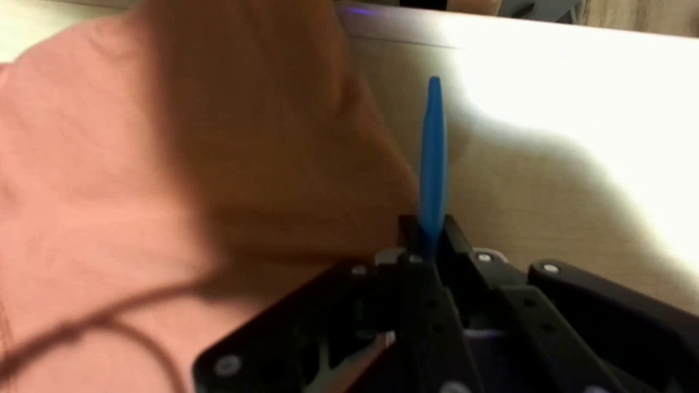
What's the distance to the blue handle seen at <433, 158> from the camera position? Answer: ~14.6 cm
The spot at pixel <620, 145> — depth? Answer: ~20.4 cm
i need the depth for the spot at pixel <614, 209> Answer: ~20.3 cm
Depth reading at the spot at pixel <434, 28>? Answer: ~22.0 cm
What is the direct line distance between the blue handle seen at <433, 158> and the spot at pixel <614, 209>? Answer: ~12.0 cm
What is the depth value of the spot at pixel <628, 69>? Answer: ~20.6 cm
